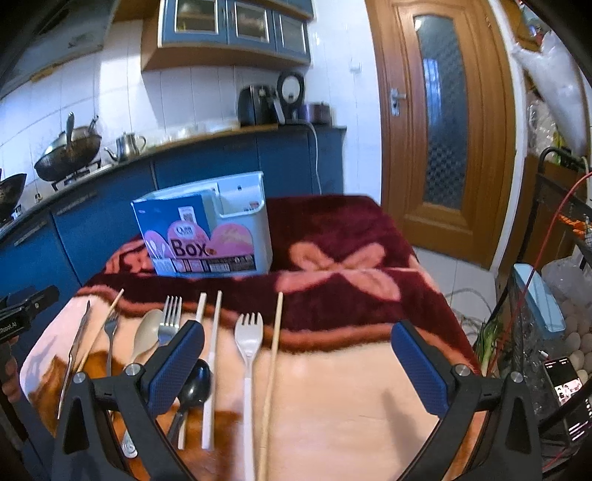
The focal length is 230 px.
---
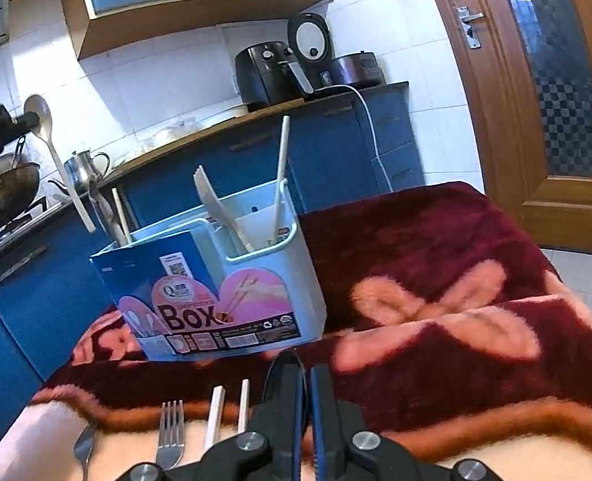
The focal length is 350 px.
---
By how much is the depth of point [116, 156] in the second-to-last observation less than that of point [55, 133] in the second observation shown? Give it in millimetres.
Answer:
204 millimetres
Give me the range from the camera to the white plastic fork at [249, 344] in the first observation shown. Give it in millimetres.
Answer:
about 182 millimetres
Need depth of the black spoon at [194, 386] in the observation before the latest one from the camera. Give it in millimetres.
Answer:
about 133 millimetres
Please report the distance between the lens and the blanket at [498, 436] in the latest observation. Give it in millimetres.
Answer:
about 126 millimetres
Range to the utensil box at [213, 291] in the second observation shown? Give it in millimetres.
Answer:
about 248 millimetres
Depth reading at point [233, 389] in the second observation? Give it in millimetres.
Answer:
about 229 millimetres
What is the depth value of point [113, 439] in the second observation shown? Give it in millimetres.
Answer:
about 210 millimetres
